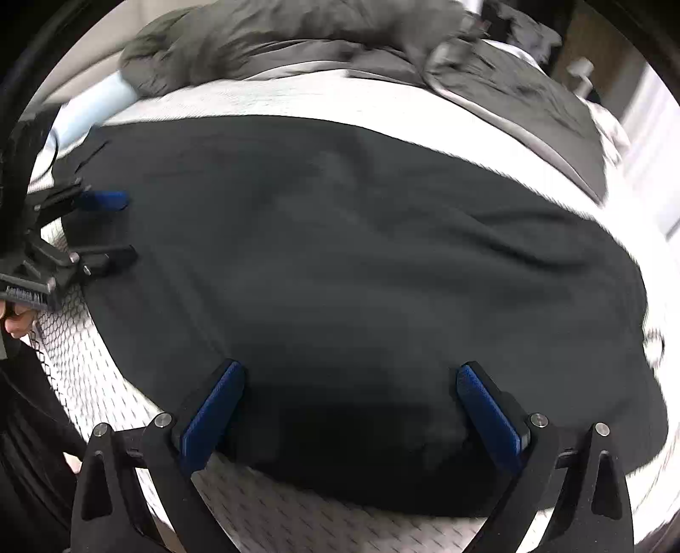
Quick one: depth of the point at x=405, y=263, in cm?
~14.6 cm.
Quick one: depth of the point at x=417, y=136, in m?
~0.291 m.
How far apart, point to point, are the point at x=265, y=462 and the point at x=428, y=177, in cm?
~21.7 cm.
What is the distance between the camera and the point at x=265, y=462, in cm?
~9.6 cm.
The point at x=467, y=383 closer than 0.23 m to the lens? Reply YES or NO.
YES.
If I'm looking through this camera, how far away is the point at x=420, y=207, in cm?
~16.9 cm.
